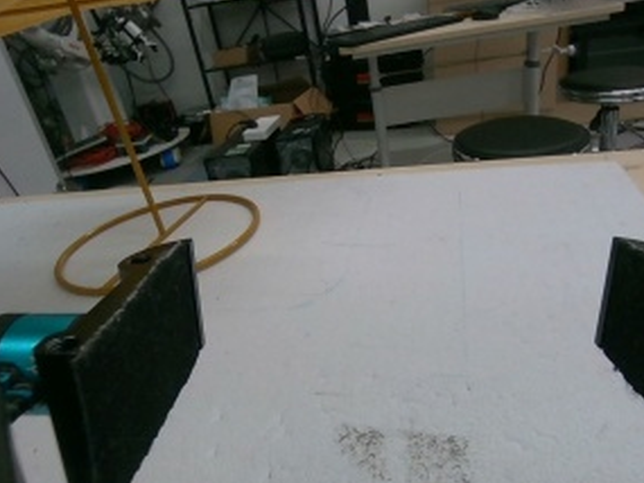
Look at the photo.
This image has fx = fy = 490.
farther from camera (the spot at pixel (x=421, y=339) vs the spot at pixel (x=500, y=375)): the spot at pixel (x=421, y=339)
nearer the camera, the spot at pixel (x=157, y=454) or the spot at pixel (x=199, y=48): the spot at pixel (x=157, y=454)
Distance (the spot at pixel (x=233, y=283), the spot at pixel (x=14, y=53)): 289.6 centimetres
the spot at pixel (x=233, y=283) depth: 31.6 centimetres
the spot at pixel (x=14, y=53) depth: 258.1 centimetres
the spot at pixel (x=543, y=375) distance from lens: 20.2 centimetres
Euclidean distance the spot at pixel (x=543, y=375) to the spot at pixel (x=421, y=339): 5.8 centimetres
